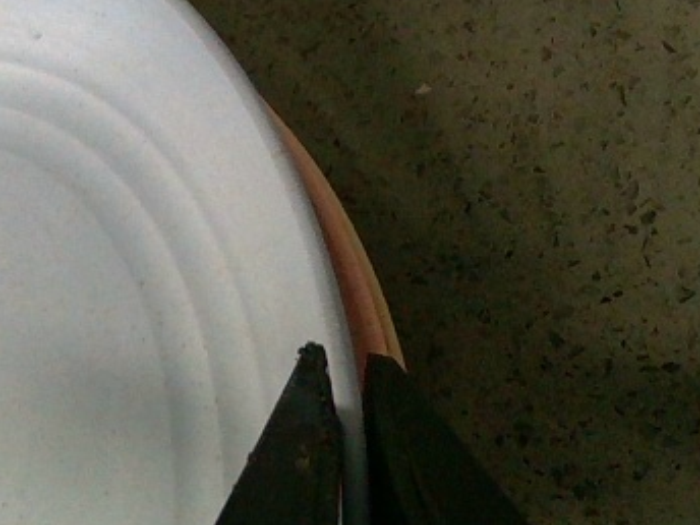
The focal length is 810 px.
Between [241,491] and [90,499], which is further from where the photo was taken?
[90,499]

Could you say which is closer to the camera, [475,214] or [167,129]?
[167,129]

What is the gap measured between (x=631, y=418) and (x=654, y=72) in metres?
0.061

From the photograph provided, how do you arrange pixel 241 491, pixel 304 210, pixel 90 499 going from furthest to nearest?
pixel 90 499
pixel 304 210
pixel 241 491

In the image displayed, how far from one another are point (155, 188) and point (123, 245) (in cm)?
1.2

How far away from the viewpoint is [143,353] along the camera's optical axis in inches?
5.30

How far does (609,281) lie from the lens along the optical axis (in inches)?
5.79

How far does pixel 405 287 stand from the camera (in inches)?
6.17

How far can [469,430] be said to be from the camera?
0.149 metres

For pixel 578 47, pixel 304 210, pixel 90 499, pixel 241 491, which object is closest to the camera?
pixel 241 491

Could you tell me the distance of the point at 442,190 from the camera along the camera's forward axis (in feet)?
0.520

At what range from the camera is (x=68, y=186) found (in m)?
0.145

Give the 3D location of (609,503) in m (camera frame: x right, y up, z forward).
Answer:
(0.042, -0.039, 0.141)

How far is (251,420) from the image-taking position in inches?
4.86

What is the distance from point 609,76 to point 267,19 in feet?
0.243

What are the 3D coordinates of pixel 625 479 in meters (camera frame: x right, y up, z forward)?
(0.045, -0.035, 0.141)

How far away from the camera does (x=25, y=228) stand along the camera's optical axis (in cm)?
14.6

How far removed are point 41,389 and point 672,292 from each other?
10.9 centimetres

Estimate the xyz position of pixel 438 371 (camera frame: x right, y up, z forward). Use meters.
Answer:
(0.016, -0.020, 0.152)

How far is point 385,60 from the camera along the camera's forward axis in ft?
0.551

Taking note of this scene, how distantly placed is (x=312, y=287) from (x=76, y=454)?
5.7 cm

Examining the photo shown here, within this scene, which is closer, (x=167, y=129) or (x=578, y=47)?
(x=167, y=129)
